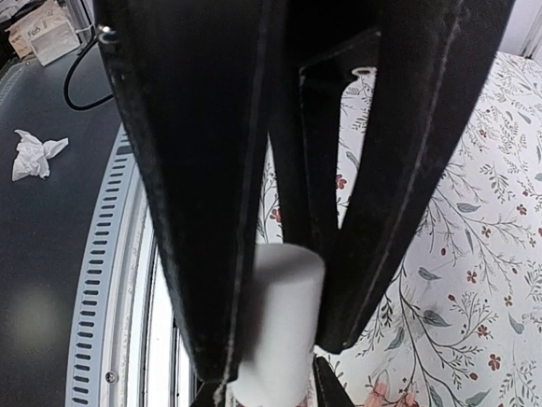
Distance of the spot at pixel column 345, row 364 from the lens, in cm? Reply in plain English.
Measured from the camera, the spot at pixel column 345, row 364 is 24.5 centimeters away.
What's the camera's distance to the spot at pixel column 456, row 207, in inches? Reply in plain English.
Along the camera's viewing axis, the spot at pixel column 456, row 207 is 12.7 inches out.
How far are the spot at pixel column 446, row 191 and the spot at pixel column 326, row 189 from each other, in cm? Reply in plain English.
The spot at pixel column 446, row 191 and the spot at pixel column 326, row 189 are 32.1 centimeters apart.
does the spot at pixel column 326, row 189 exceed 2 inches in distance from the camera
Yep
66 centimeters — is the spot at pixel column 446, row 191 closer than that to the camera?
Yep
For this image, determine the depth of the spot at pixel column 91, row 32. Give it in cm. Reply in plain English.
The spot at pixel column 91, row 32 is at a depth of 52.2 centimeters.
